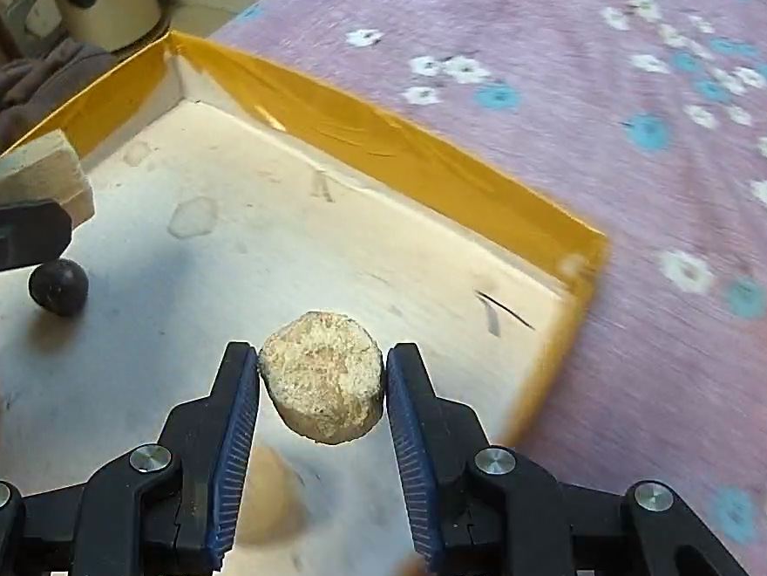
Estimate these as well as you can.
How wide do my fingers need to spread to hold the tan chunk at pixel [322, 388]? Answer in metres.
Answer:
I'd say 0.027 m.
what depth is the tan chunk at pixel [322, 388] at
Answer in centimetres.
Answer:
It's roughly 11.5 cm from the lens.
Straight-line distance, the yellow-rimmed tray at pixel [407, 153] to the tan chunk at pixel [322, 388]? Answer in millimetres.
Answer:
Roughly 116 mm.
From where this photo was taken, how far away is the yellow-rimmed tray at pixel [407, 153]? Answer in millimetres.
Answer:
I'd estimate 206 mm.
